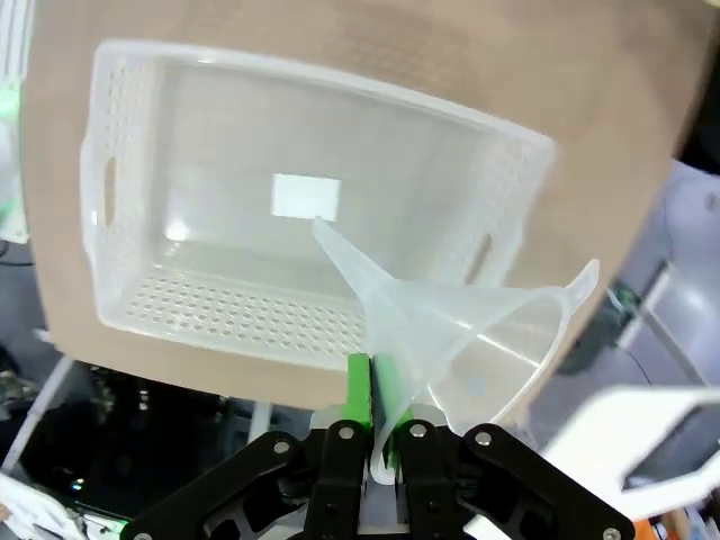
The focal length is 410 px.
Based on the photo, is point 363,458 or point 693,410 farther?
point 693,410

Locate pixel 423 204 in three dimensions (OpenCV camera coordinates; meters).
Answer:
(0.049, -0.059, 0.325)

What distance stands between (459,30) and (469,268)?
0.598 ft

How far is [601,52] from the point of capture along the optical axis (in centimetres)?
25.4

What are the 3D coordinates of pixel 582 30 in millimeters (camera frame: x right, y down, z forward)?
(172, -193, 245)

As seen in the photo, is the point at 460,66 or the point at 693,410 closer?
the point at 460,66

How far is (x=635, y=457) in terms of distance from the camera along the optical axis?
2.047 ft

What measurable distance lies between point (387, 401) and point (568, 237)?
0.302 metres

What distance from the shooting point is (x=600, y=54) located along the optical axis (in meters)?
0.255

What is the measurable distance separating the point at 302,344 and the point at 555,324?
8.55 inches

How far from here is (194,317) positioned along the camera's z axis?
309 mm

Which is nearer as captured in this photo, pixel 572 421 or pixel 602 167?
pixel 602 167

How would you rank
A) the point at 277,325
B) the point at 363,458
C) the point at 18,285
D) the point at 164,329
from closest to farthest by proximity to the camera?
the point at 363,458, the point at 164,329, the point at 277,325, the point at 18,285

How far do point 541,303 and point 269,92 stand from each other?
235 mm

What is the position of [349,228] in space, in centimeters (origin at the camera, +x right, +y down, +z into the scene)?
(-1.1, -4.0, 33.4)

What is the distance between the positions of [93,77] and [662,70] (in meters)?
0.436

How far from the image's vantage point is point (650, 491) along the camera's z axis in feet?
2.445

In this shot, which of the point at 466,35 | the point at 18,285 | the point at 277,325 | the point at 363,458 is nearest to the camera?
the point at 363,458

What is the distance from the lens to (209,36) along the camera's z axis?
9.62 inches

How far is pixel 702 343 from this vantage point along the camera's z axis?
1781mm

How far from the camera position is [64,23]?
8.56 inches

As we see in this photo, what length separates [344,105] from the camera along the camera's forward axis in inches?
11.00

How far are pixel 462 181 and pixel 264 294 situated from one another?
19.6cm
